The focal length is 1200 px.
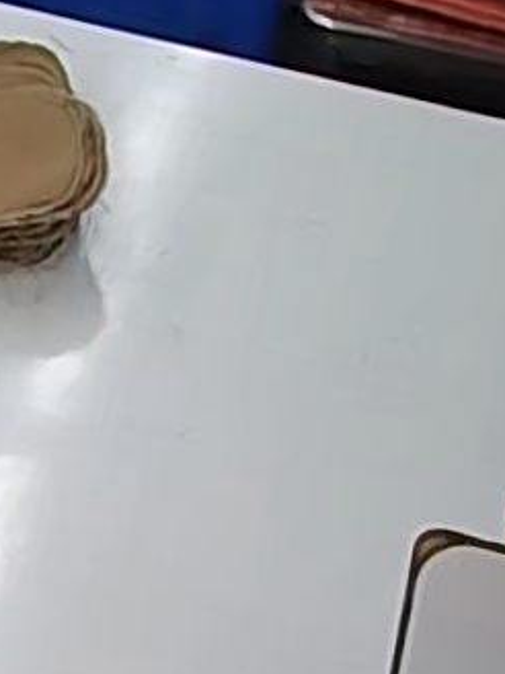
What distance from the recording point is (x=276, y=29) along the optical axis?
1194 millimetres

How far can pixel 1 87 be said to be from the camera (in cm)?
51.2

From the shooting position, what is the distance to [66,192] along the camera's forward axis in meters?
0.472

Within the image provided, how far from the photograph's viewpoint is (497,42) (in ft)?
3.747

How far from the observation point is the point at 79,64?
60.6 cm

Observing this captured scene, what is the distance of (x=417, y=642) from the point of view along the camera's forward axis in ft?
1.396

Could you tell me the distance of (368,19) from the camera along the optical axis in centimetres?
116.5

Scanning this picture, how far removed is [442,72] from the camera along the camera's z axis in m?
1.167

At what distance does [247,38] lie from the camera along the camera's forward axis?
3.946ft
